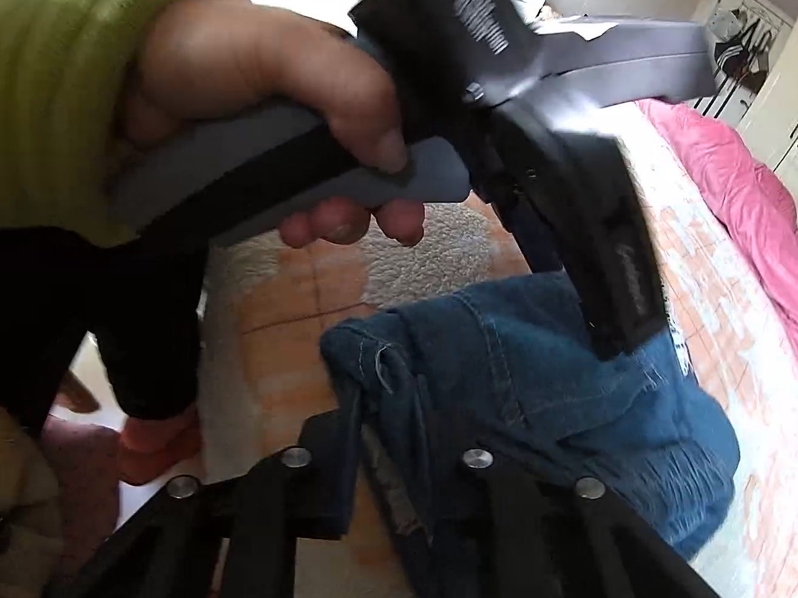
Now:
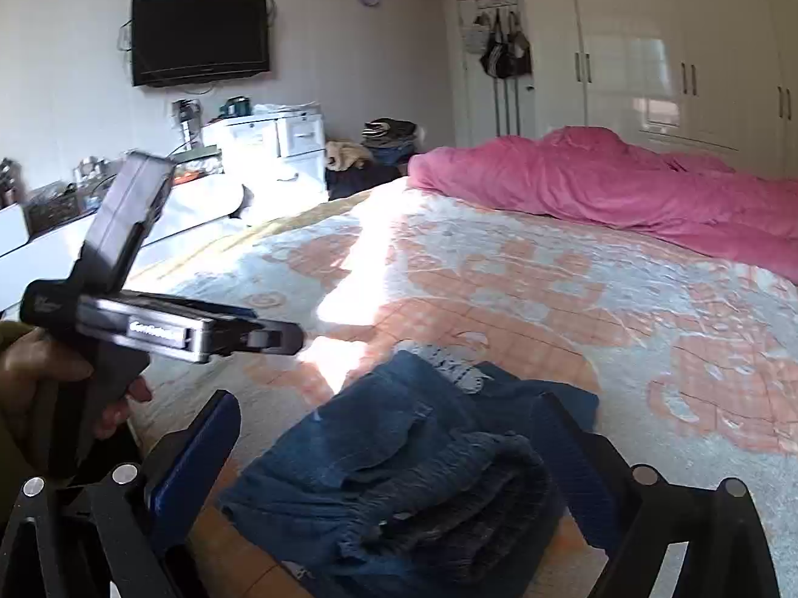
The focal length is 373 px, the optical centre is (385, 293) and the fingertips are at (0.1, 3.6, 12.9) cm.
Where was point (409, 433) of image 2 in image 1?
[632, 401]
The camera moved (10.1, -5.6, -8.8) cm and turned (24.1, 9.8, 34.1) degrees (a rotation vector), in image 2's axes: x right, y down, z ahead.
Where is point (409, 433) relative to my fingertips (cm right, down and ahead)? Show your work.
In image 1: (632, 401)
Lens distortion: too large to triangulate
Depth by eye ≈ 22.0 cm
Right of the camera ≈ 1.5 cm
Down from the camera ≈ 8.7 cm
From the fingertips = (right, down, depth) - fingertips = (1.5, 8.7, 22.0) - (0.1, 3.6, 12.9) = (1.4, 5.1, 9.1) cm
Between the fingers? no
